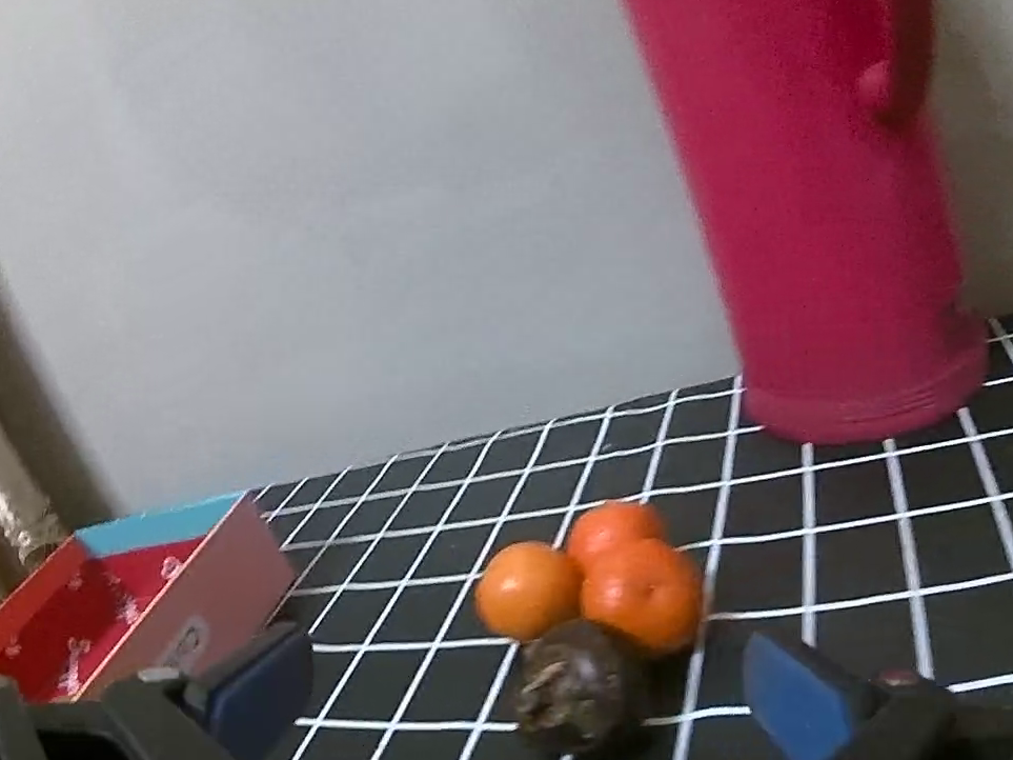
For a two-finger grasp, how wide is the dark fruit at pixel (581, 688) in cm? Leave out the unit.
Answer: 4.2
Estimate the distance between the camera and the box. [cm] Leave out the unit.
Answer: 42.5
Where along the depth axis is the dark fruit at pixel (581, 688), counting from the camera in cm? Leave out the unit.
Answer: 23.2
